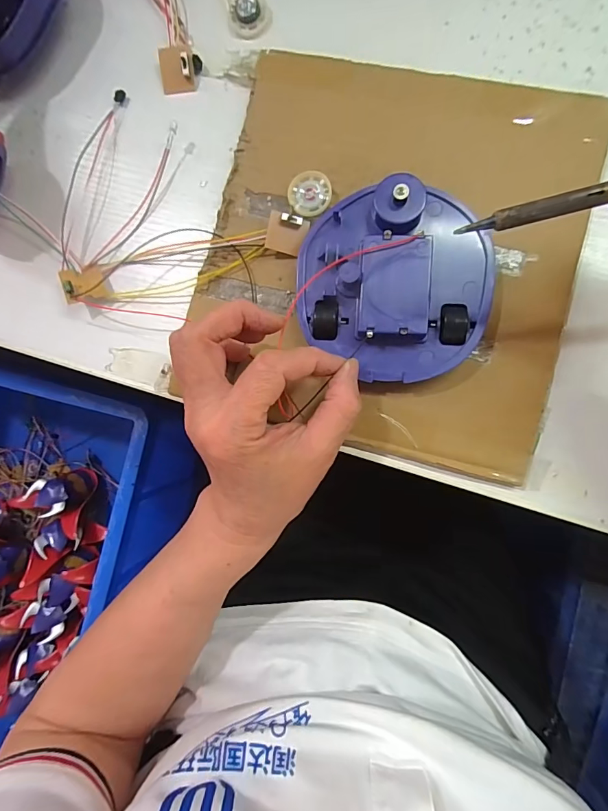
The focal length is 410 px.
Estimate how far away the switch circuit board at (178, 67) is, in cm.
26.7
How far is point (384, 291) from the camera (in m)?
0.218
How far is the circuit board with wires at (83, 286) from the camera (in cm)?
26.7
